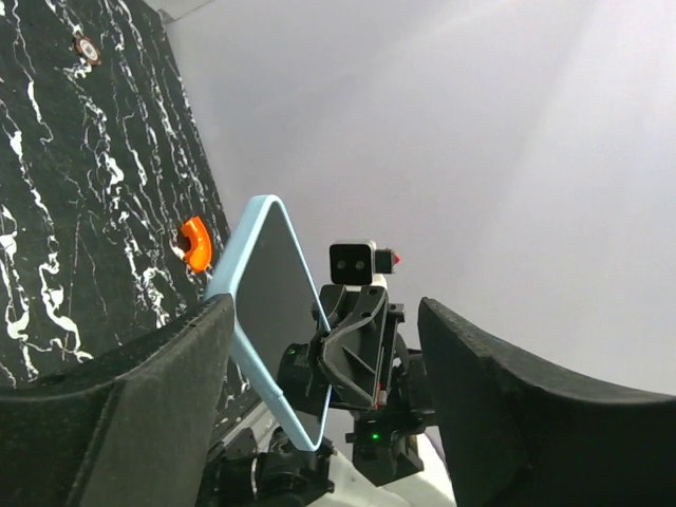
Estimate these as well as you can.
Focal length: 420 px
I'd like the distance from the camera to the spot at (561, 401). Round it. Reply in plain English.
From the lens, the spot at (561, 401) is about 0.06 m away.
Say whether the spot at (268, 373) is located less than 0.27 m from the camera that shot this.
Yes.
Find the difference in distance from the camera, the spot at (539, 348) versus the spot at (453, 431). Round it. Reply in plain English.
The front-to-back separation from the spot at (453, 431) back to the spot at (539, 348) is 0.56 m.
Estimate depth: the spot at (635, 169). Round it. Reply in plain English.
The camera is separated from the spot at (635, 169) by 0.63 m.
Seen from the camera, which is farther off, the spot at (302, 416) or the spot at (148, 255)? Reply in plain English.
Given the spot at (302, 416) and the spot at (148, 255), the farther one from the lens is the spot at (148, 255).
